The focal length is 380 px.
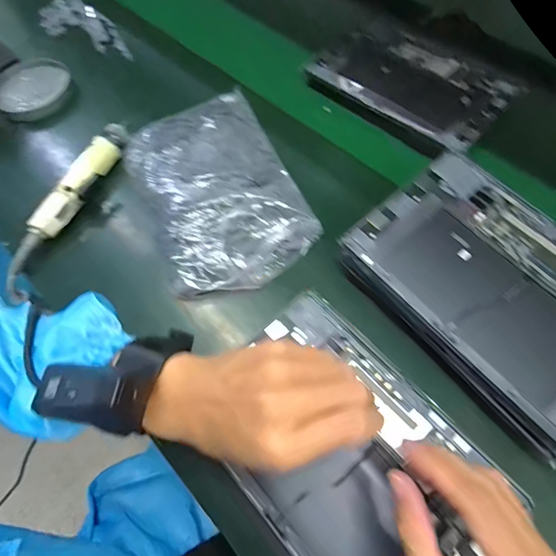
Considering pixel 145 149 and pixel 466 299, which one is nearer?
pixel 466 299

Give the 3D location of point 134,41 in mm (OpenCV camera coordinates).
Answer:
(-231, -383, 614)

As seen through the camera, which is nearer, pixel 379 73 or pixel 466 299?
pixel 466 299

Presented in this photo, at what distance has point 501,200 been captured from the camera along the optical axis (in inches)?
14.90

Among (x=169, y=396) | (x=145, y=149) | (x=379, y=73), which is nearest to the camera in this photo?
(x=169, y=396)

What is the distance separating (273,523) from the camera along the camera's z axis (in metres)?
0.31

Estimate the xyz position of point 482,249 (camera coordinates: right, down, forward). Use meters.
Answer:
(0.195, -0.028, 0.363)

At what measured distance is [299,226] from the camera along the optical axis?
439mm

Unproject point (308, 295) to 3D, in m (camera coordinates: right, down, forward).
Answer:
(0.031, 0.017, 0.382)

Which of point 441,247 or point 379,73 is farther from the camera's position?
point 379,73

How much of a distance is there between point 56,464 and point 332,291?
39.81 inches

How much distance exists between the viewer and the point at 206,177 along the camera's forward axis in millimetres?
453

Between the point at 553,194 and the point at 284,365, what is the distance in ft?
1.95

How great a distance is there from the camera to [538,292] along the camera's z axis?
1.128 feet

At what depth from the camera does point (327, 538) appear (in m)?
0.34

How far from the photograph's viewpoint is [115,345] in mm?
272

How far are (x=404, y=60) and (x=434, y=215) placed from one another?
1.007 ft

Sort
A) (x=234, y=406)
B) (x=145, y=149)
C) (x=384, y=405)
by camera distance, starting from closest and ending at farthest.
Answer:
(x=234, y=406) → (x=384, y=405) → (x=145, y=149)

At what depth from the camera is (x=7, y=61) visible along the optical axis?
1.943 ft

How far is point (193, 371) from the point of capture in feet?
0.84

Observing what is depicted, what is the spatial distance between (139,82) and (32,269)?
0.36 meters

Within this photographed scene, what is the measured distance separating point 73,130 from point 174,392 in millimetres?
504

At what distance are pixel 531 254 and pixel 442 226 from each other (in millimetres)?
84
